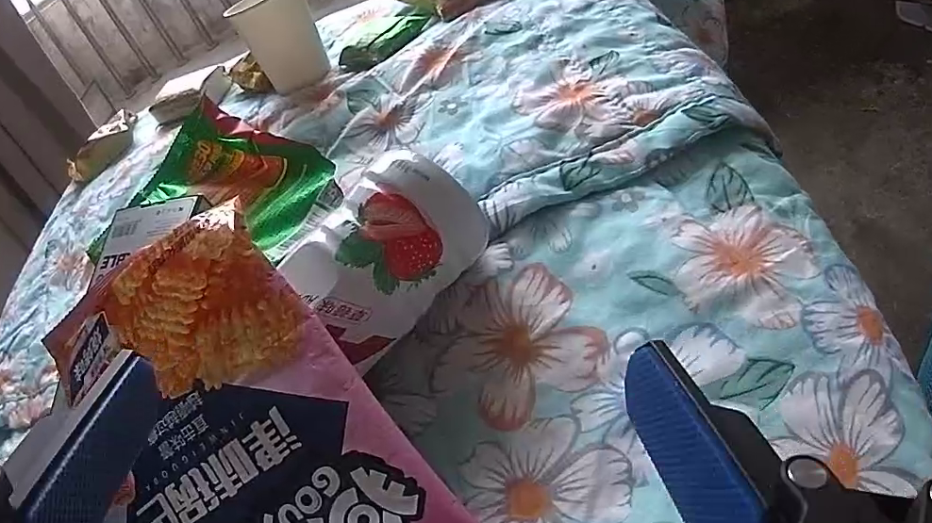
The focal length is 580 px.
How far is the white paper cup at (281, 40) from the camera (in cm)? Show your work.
Actual size ≈ 6.0 cm
Edge pixels: (253, 59), (314, 20)
Size in the image = √((314 − 253)² + (59 − 20)²) = 72 px
Depth = focal length × actual size ÷ size in the image = 580 × 6.0 ÷ 72 = 48.3 cm
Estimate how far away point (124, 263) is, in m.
0.267
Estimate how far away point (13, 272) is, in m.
1.315
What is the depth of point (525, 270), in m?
0.263
